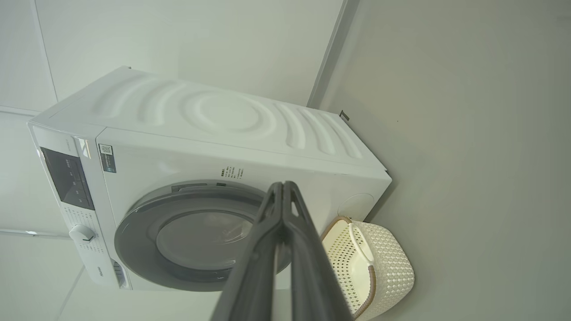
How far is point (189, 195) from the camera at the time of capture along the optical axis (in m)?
0.444

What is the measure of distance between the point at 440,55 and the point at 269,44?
0.633 m

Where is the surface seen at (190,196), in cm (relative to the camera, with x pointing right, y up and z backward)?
(-19.1, -7.5, -44.8)

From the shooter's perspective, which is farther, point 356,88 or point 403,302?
point 356,88

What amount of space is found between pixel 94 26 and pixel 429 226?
1255mm

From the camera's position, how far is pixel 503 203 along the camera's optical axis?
362 mm

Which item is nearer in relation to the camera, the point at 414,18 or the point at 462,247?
the point at 462,247

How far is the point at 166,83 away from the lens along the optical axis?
0.631 meters

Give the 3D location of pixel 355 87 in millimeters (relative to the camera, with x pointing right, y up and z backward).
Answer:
(280, 287, -874)

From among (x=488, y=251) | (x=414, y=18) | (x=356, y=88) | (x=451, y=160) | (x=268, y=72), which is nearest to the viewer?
(x=488, y=251)

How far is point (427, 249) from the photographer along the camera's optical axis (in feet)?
1.575

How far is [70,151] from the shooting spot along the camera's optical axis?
38.8 centimetres

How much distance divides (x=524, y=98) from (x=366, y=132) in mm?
423

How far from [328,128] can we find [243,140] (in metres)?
0.334

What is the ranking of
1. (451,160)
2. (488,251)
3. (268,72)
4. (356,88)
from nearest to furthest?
(488,251) → (451,160) → (356,88) → (268,72)

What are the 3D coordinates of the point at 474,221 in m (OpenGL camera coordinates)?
(0.354, -0.114, -0.401)

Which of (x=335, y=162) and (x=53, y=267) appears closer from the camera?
(x=335, y=162)

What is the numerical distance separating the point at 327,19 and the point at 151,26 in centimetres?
69.2

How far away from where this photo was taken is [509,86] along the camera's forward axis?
38.0 cm

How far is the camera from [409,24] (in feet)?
2.119

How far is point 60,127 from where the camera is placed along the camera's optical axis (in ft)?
1.227

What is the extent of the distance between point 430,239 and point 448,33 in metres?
0.489

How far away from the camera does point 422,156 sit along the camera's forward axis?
535mm
